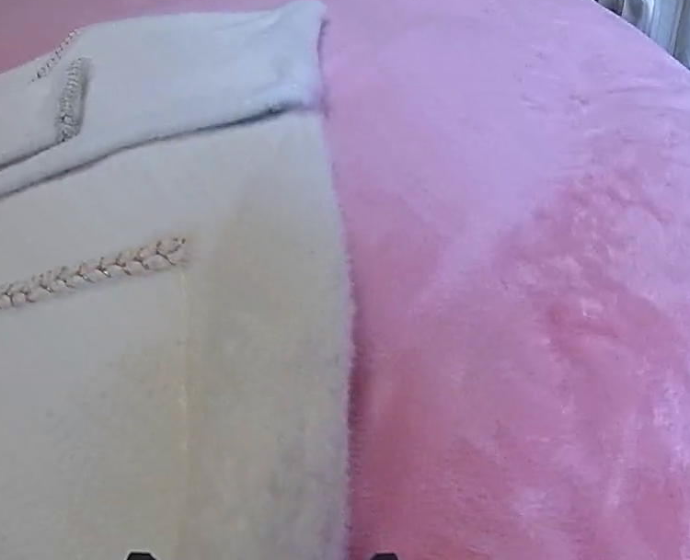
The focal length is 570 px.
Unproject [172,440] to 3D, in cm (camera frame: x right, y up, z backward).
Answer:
(-5.5, -5.0, -16.9)

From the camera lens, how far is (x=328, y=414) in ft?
0.516

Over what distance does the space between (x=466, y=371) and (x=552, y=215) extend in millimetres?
99

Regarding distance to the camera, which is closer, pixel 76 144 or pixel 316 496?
pixel 316 496

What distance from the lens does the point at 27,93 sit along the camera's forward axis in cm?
44.3

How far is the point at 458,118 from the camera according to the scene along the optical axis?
1.019ft

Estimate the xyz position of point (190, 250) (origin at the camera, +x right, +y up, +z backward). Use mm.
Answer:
(-64, 14, -235)

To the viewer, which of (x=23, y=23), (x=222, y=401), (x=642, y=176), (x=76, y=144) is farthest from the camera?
(x=23, y=23)

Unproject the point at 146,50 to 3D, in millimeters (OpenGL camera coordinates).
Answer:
(-160, 210, -446)

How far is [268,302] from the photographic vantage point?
0.195 meters

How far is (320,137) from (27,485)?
21.8cm

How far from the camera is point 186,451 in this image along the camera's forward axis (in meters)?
0.166

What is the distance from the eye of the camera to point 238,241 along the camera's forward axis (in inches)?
9.08

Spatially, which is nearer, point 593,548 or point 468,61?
point 593,548

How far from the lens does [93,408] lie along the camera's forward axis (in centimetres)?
18.0

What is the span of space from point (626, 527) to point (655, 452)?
28mm

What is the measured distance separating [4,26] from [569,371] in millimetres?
1070

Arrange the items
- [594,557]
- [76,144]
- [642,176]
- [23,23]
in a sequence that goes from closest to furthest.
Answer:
[594,557]
[642,176]
[76,144]
[23,23]

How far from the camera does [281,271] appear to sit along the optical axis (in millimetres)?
206

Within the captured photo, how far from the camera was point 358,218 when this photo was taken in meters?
0.250

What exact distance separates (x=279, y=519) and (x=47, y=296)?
0.520ft

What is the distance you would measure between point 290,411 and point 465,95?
0.817 ft

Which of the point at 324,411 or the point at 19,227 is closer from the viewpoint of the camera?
the point at 324,411
